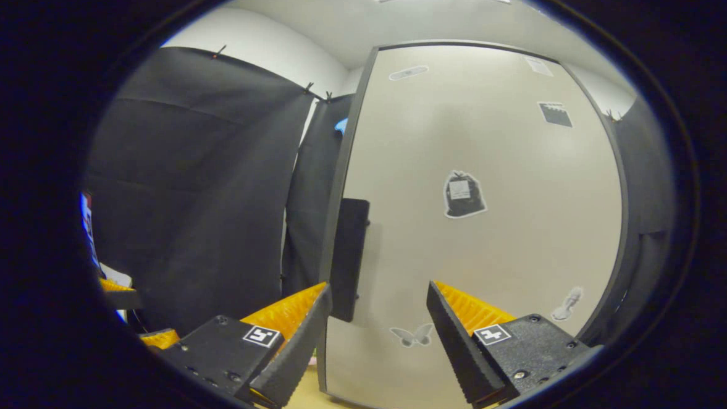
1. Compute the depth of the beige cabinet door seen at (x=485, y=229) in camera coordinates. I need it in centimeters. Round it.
about 16 cm
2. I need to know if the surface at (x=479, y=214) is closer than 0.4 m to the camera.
yep
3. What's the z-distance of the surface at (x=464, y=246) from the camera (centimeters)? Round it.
about 17 cm
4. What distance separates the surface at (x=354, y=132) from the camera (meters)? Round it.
about 0.25 m
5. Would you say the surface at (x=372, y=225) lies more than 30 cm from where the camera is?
nope
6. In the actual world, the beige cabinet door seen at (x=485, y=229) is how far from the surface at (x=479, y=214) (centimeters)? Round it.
about 2 cm
